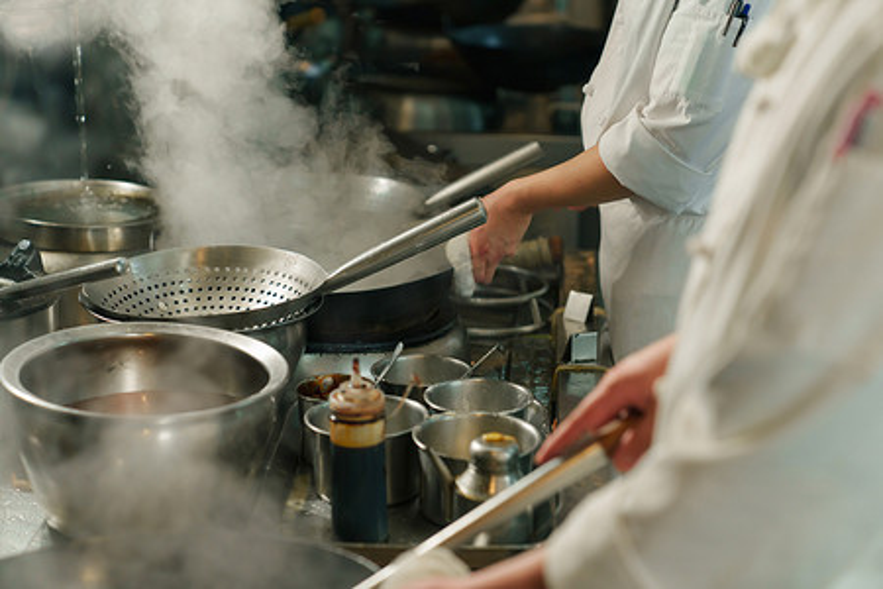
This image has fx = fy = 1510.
What is the longest measurement of the perforated strainer at pixel (254, 277), in metres? Round it. Tell me briefly.
Answer: close to 0.5 meters
What width must the gripper clear to close on the small saucepan at pixel (393, 446), in metres? Round it. Tell me briefly.
Answer: Around 0.1 meters across.
How far is the metal wok at pixel (403, 281) from the perforated strainer at pixel (254, 277), in metres? Round it. Tell me briefly.
Answer: About 0.3 meters.
